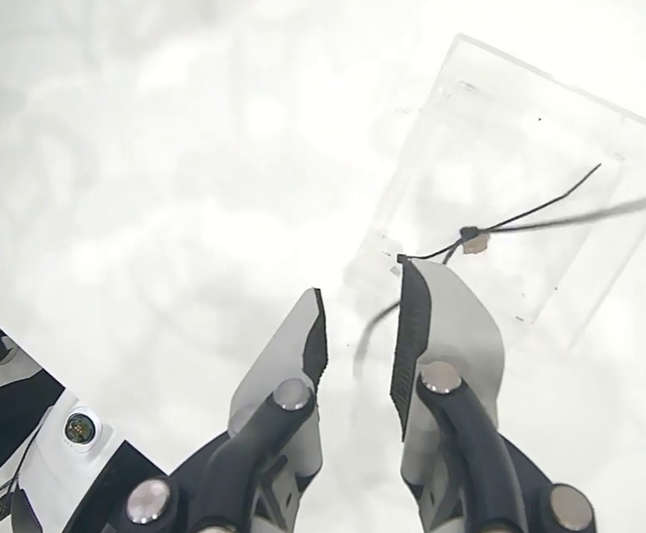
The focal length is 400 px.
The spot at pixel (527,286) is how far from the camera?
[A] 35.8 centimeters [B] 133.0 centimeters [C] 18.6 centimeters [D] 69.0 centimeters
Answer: C
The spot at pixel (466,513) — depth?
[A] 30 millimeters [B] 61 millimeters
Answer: B
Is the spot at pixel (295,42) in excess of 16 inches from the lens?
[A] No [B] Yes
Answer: A
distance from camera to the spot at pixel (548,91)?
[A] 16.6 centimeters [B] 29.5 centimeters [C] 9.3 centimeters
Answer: A
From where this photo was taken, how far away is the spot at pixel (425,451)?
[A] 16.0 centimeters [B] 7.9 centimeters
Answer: B
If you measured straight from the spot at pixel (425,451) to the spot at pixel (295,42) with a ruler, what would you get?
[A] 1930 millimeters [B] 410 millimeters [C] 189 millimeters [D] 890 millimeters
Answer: C
